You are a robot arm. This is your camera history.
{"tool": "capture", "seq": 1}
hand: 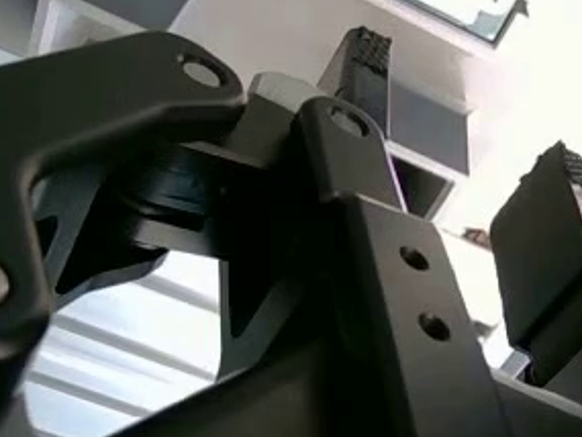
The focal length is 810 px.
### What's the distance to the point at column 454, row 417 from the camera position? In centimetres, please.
approx. 7.5 cm

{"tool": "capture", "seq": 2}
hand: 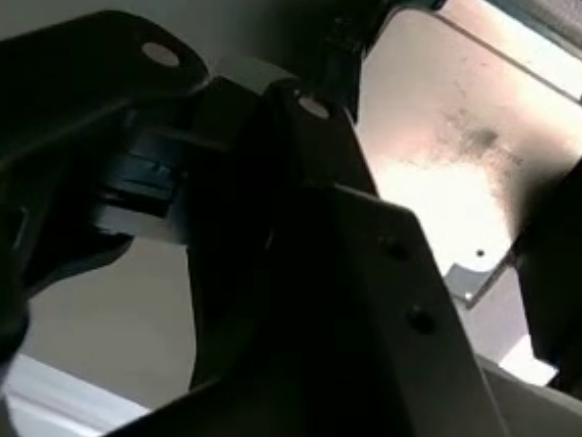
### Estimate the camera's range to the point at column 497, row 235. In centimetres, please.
approx. 15.6 cm

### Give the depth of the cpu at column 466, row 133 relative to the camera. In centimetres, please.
approx. 14.6 cm

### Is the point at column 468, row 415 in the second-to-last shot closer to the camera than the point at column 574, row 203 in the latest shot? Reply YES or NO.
YES

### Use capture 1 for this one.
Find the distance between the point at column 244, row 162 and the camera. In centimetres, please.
approx. 11.6 cm

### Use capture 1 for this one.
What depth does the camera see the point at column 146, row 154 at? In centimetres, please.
approx. 11.0 cm

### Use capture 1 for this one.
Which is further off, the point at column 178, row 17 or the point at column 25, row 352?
the point at column 178, row 17

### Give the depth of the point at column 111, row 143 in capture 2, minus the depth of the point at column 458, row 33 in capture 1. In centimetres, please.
-13.3 cm

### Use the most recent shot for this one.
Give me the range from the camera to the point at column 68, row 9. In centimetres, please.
approx. 15.4 cm

